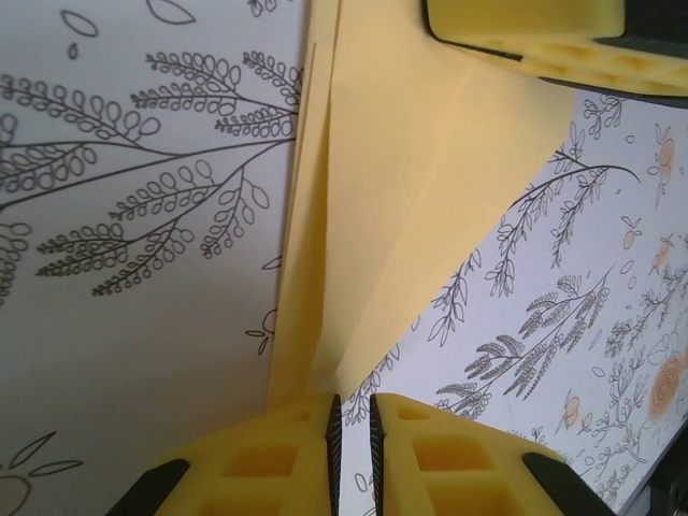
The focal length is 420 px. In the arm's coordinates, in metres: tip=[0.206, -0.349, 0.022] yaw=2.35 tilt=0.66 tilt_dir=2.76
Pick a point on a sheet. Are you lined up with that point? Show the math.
Sheet: pixel (550, 341)
Where the gripper would land if lowered straight down: (336, 396)
Gap right in the picture ≈ 0.094 m
Gap up in the picture ≈ -0.010 m, after correcting for the viewing angle (in raw pixels, the point is above the landing spot)
Picture right, in the arm's axes = (cos(yaw), sin(yaw)) = (cos(2.35), sin(2.35)) = (-0.703, 0.711)
Picture up, in the arm's axes = (-sin(yaw), cos(yaw)) = (-0.711, -0.703)
Move = gap right × picture right + gap up × picture up = 0.094 × (-0.703, 0.711) + (-0.010) × (-0.711, -0.703) = (-0.059, 0.074) m
Target = tip + move = (0.206, -0.349) + (-0.059, 0.074) = (0.147, -0.275) m
Length of the move = √((-0.059)² + 0.074²) = 0.095 m
Lined up (within 0.02 m)? 0.095 ≥ 0.02, so no
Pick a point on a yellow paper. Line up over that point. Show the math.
Yellow paper: pixel (441, 134)
Where the gripper would land if lowered straight down: (336, 396)
Gap right in the picture ≈ 0.031 m
Gap up in the picture ≈ 0.061 m
Picture right, in the arm's axes = (cos(yaw), sin(yaw)) = (cos(2.35), sin(2.35)) = (-0.703, 0.711)
Picture up, in the arm's axes = (-sin(yaw), cos(yaw)) = (-0.711, -0.703)
Move = gap right × picture right + gap up × picture up = 0.031 × (-0.703, 0.711) + 0.061 × (-0.711, -0.703) = (-0.065, -0.021) m
Target = tip + move = (0.206, -0.349) + (-0.065, -0.021) = (0.141, -0.370) m
Length of the move = √((-0.065)² + (-0.021)²) = 0.068 m
Lined up before the move (within 0.02 m)? 0.068 ≥ 0.02, so no
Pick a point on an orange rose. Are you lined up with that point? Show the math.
Orange rose: pixel (664, 386)
Where the gripper would land if lowered straight down: (336, 396)
Gap right in the picture ≈ 0.222 m
Gap up in the picture ≈ -0.071 m, after correcting for the viewing angle (in raw pixels, the point is above the landing spot)
Picture right, in the arm's axes = (cos(yaw), sin(yaw)) = (cos(2.35), sin(2.35)) = (-0.703, 0.711)
Picture up, in the arm's axes = (-sin(yaw), cos(yaw)) = (-0.711, -0.703)
Move = gap right × picture right + gap up × picture up = 0.222 × (-0.703, 0.711) + (-0.071) × (-0.711, -0.703) = (-0.106, 0.208) m
Target = tip + move = (0.206, -0.349) + (-0.106, 0.208) = (0.100, -0.141) m
Length of the move = √((-0.106)² + 0.208²) = 0.233 m
Lined up (within 0.02 m)? 0.233 ≥ 0.02, so no
